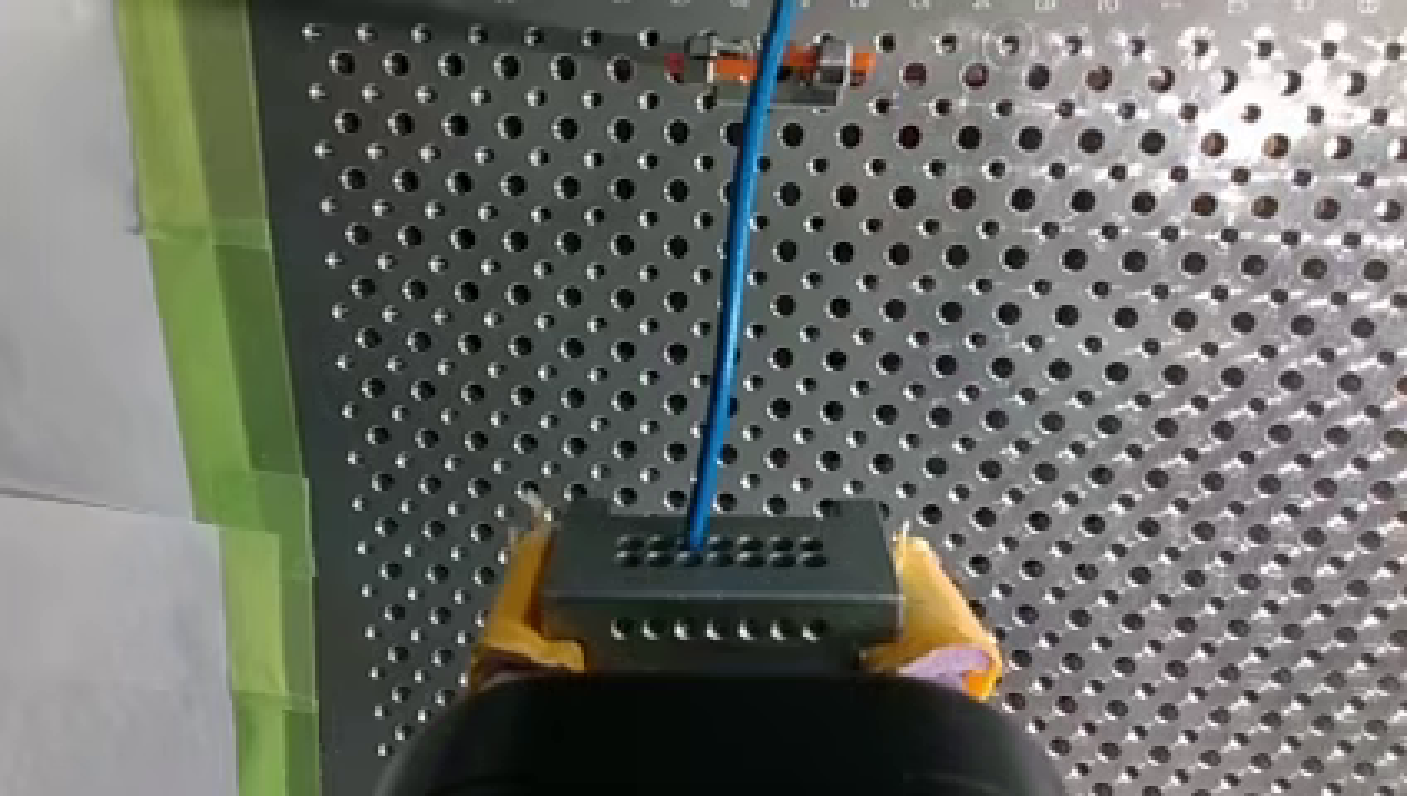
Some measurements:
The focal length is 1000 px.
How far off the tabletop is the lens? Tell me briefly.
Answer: The camera is 36.3 centimetres above the tabletop.
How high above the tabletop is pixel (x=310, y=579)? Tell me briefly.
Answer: Pixel (x=310, y=579) is 0.0 centimetres above the tabletop.
